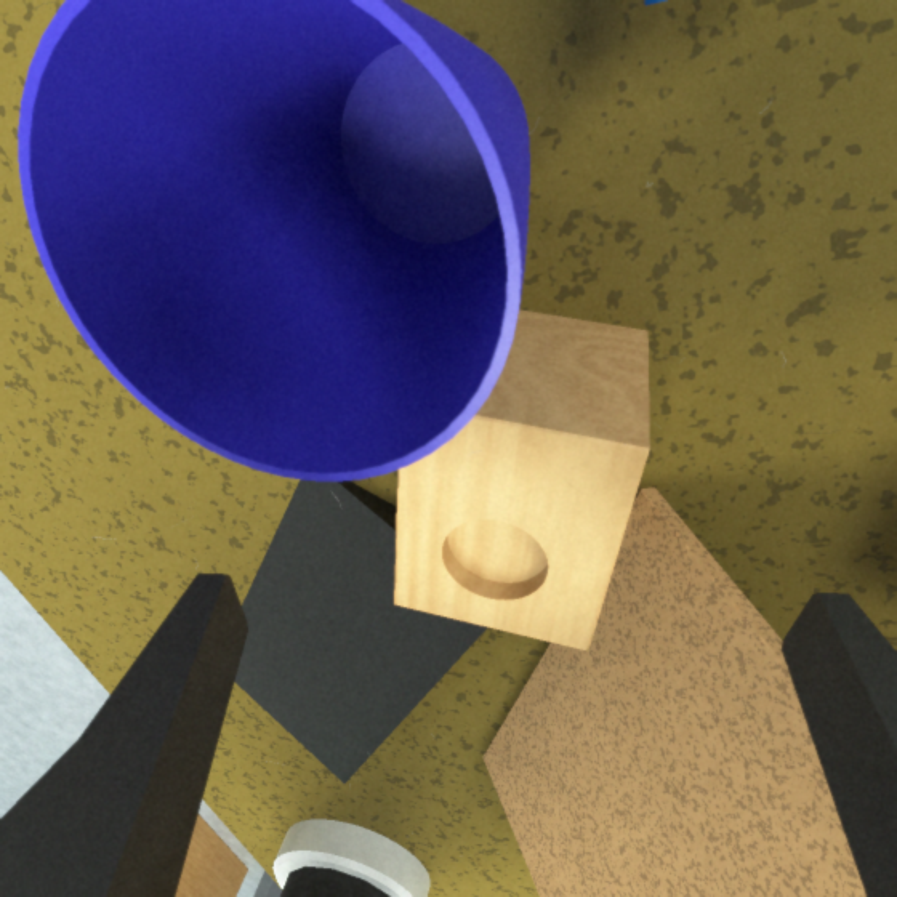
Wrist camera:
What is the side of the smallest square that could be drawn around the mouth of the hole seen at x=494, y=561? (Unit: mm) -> around 25 mm
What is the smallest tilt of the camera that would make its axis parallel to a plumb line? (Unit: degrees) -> around 37°
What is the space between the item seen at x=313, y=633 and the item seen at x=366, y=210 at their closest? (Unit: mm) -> around 85 mm
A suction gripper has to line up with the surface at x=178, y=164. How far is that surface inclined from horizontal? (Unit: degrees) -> around 83°
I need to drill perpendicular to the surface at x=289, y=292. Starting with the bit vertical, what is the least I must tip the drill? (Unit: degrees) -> around 82°
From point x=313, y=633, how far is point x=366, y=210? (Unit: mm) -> around 167 mm
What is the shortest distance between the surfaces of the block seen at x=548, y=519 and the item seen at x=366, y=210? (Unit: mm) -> around 8 mm
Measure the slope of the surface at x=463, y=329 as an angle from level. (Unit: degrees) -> around 83°
